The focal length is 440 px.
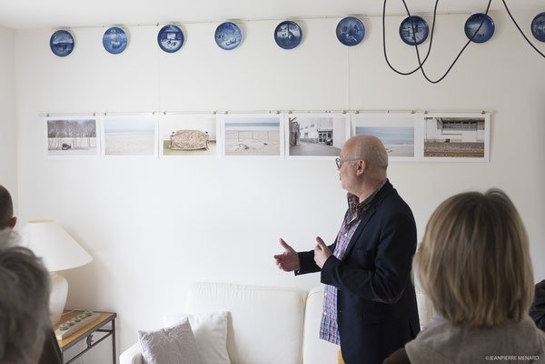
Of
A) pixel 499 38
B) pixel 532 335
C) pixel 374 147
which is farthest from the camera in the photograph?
pixel 499 38

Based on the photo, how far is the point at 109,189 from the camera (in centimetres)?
323

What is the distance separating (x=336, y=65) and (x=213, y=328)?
1.88 metres

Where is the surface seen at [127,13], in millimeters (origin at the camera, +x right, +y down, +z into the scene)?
(-962, -1118, 2941)

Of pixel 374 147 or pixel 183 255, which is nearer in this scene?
pixel 374 147

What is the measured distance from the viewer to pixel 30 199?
10.9ft

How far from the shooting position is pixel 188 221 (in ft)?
10.4

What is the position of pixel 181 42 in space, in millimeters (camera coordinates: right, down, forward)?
(-638, -974, 3096)

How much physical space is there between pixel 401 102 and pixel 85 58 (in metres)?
2.27

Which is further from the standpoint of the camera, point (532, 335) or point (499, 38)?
point (499, 38)

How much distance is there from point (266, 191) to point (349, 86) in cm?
91

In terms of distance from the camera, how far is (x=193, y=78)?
3.13 meters

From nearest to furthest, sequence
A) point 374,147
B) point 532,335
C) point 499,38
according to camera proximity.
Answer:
point 532,335, point 374,147, point 499,38

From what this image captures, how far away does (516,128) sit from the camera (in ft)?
9.48

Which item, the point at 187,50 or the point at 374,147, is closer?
the point at 374,147

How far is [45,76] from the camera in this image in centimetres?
328

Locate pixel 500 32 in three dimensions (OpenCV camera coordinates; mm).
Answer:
(1473, -967, 2869)

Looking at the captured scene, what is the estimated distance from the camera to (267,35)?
3.05 meters

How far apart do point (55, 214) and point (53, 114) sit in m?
0.74

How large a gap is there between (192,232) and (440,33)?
2.16m

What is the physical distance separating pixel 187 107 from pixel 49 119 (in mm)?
1052

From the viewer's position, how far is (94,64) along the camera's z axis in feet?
10.6

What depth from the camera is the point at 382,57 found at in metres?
2.96
